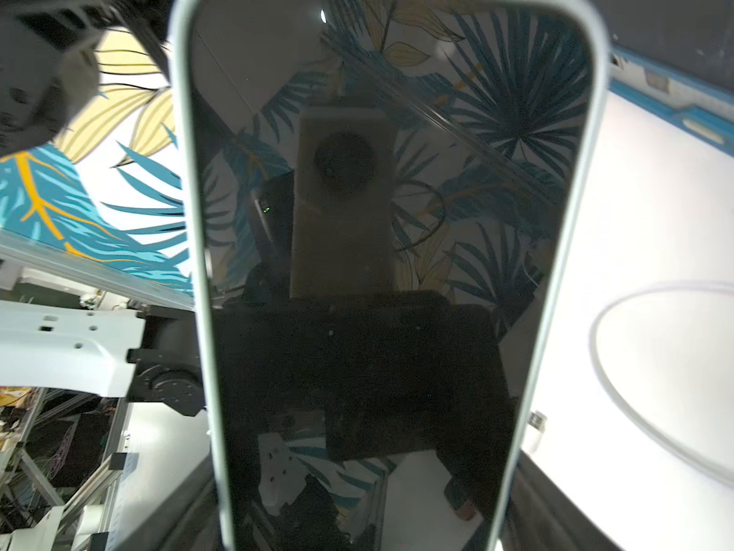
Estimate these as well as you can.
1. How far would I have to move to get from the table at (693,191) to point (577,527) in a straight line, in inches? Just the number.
8.2
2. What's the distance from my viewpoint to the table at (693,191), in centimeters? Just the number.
17.9
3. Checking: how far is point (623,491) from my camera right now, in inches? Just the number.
6.1
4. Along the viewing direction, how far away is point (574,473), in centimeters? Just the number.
17.0
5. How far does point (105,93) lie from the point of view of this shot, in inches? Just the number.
16.2
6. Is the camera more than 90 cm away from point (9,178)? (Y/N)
N.
